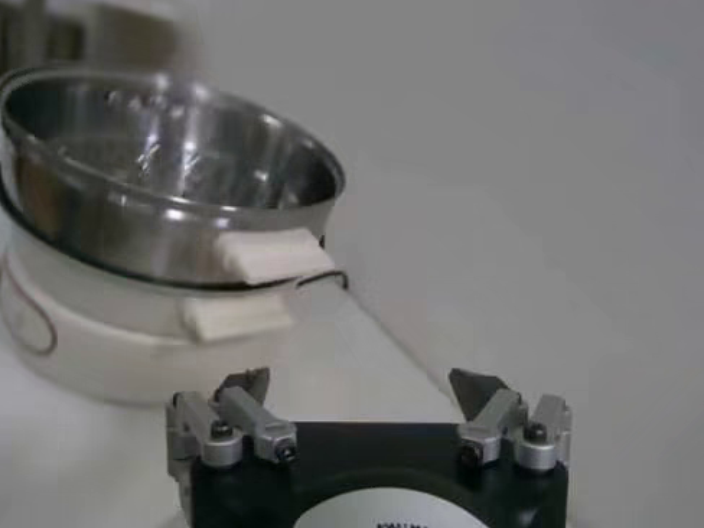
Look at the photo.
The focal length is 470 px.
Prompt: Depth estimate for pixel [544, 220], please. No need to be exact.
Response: about 483 mm

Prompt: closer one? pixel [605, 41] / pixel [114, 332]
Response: pixel [114, 332]

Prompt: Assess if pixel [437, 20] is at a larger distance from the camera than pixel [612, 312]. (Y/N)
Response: Y

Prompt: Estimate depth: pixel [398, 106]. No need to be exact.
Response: about 622 mm

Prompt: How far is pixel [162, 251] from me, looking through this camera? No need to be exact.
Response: about 326 mm

